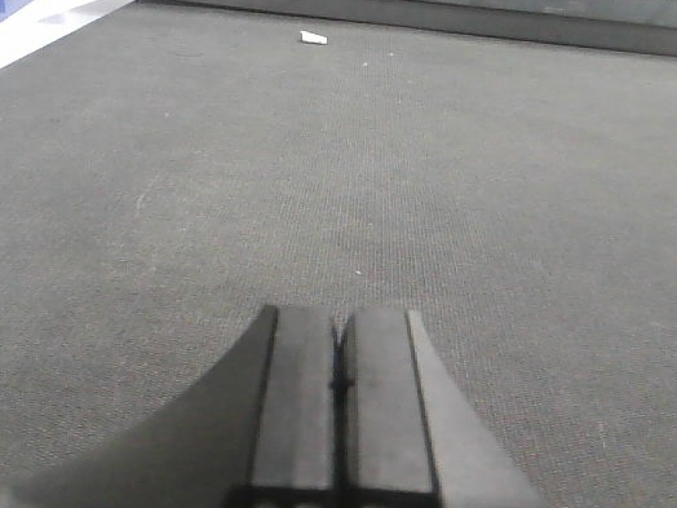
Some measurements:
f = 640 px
distance camera to the spot at (275, 374) (millimetres) = 92
farther of the spot at (114, 296) and the spot at (308, 356) = spot at (114, 296)
foreground pick, the spot at (353, 235) vs the spot at (469, 481) = spot at (469, 481)
the spot at (472, 297) depth estimate (millimetres) = 352
the spot at (333, 282) camera range (millimetres) = 349
